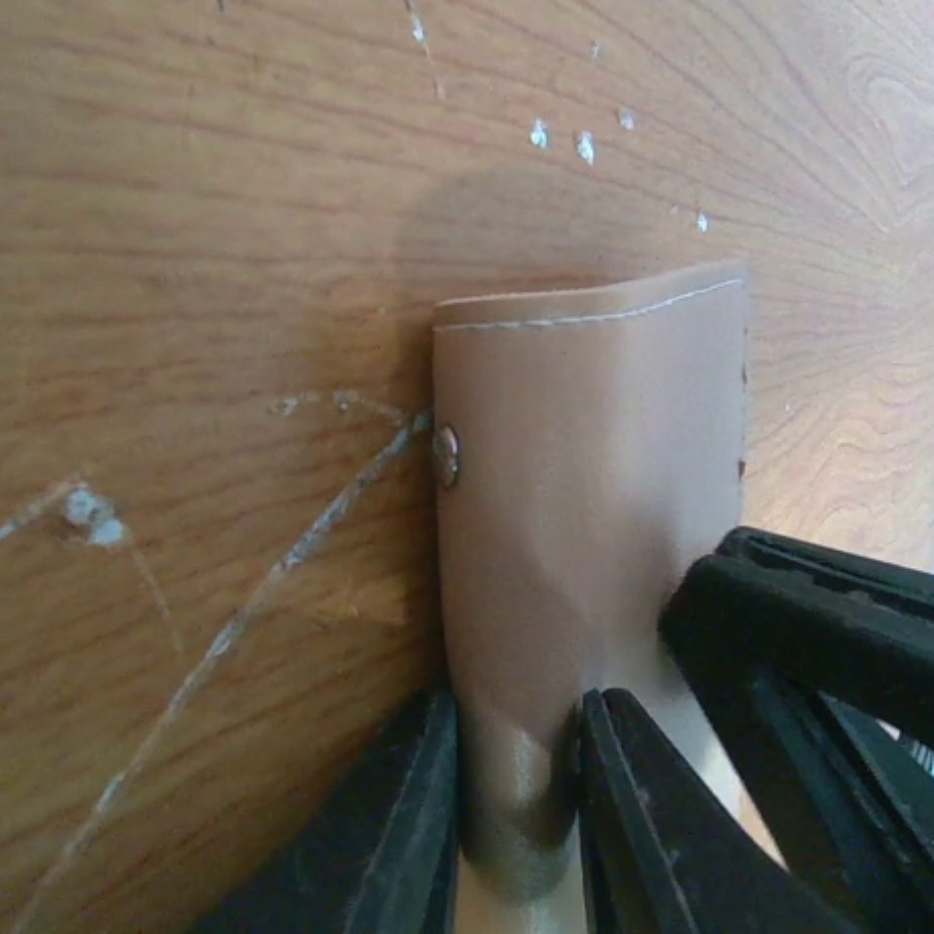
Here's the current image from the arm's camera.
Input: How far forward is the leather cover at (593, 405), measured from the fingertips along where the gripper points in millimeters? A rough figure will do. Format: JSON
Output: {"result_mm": 8}
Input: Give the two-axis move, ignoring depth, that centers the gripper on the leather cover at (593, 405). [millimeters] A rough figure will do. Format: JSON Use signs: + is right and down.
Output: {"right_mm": 8, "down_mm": -40}
